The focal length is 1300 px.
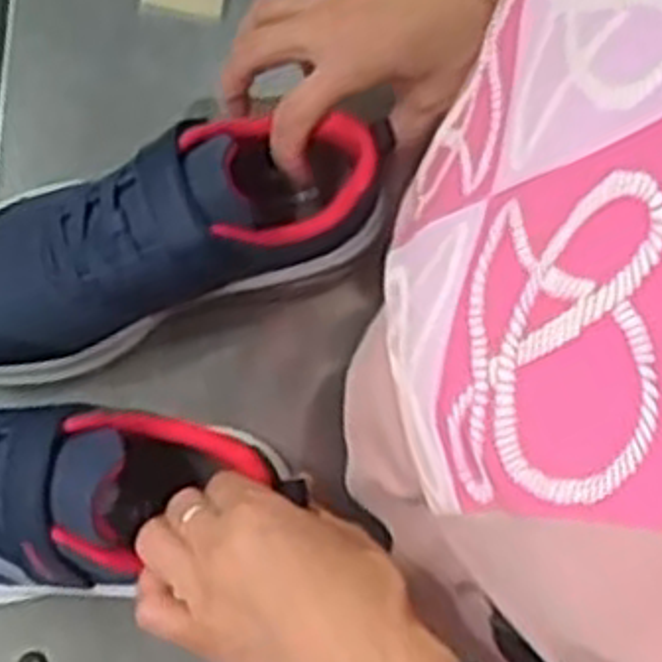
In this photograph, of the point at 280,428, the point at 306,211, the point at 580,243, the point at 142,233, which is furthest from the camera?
the point at 280,428

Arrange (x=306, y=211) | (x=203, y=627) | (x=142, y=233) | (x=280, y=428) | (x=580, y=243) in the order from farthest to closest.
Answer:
(x=280, y=428)
(x=306, y=211)
(x=142, y=233)
(x=203, y=627)
(x=580, y=243)

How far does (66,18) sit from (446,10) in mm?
232

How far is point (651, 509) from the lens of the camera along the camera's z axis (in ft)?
0.986

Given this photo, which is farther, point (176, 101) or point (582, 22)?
point (176, 101)

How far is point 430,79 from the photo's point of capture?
62.8 centimetres

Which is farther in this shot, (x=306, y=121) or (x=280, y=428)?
(x=280, y=428)

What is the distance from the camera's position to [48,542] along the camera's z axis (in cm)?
55.1

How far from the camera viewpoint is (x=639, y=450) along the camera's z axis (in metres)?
0.307

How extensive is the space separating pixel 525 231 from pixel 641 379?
0.243 feet

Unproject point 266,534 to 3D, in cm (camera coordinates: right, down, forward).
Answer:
(-2.5, 8.0, 51.9)

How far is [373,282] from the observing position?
751 mm

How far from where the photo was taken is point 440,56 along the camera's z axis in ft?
2.024

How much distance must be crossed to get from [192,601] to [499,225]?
0.231 m

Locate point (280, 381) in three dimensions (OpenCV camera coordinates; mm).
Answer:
(-33, 33, 858)

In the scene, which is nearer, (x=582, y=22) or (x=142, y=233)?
(x=582, y=22)

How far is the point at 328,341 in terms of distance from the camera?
0.809m

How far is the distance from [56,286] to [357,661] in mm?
229

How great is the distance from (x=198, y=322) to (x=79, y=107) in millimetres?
137

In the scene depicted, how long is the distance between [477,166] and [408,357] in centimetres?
6.5

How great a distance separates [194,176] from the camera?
0.601 meters

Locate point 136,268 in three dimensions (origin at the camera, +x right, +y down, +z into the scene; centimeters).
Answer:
(-9.0, -2.9, 60.2)

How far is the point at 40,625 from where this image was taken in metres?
0.639
